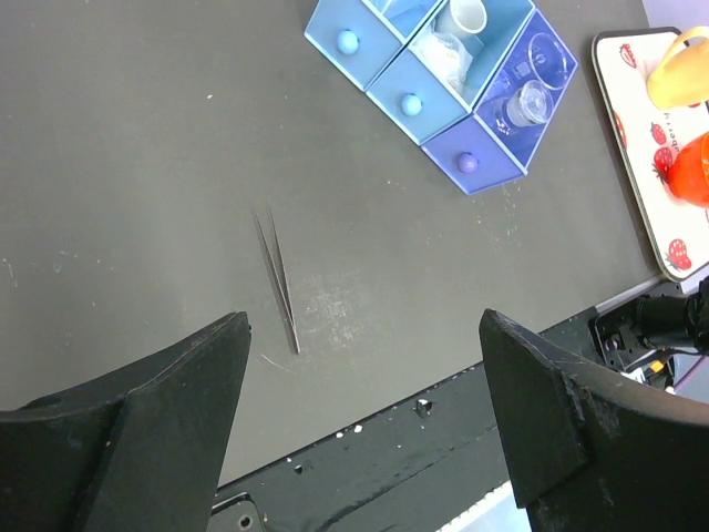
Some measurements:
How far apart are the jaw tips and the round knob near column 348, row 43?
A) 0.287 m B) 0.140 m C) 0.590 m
A
